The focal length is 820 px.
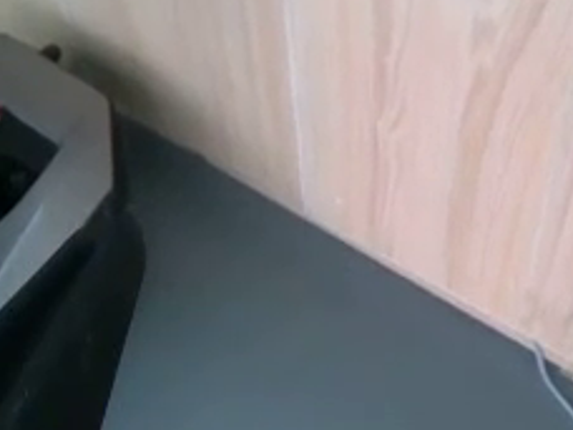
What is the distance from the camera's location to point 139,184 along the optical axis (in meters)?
1.27

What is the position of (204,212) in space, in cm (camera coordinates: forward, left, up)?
(124.1, 11.6, 0.1)

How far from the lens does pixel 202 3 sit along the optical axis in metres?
0.97

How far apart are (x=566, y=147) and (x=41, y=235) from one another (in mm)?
585

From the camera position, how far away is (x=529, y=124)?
774 mm

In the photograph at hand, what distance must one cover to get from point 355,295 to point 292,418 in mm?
199

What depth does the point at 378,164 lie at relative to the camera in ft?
3.16

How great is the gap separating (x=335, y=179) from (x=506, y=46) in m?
0.34

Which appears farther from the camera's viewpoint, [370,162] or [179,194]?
[179,194]

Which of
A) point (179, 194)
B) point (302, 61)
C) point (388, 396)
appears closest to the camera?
point (302, 61)

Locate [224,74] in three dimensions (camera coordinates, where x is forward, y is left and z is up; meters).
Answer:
(1.039, 0.071, 0.169)

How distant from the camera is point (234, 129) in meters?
1.10

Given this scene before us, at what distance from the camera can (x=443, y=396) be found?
3.445 ft

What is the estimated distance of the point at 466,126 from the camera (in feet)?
2.73

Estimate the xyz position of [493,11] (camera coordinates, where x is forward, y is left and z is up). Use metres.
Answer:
(0.720, -0.181, 0.176)

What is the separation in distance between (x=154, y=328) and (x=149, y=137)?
0.34m

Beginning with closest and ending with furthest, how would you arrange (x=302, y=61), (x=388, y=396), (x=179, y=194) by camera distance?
(x=302, y=61)
(x=388, y=396)
(x=179, y=194)

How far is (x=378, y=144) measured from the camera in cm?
93.8

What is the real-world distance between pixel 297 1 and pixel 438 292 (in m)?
0.41

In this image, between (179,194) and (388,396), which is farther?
(179,194)

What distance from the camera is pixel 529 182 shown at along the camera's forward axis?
826 millimetres

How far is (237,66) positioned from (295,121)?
9.3 centimetres
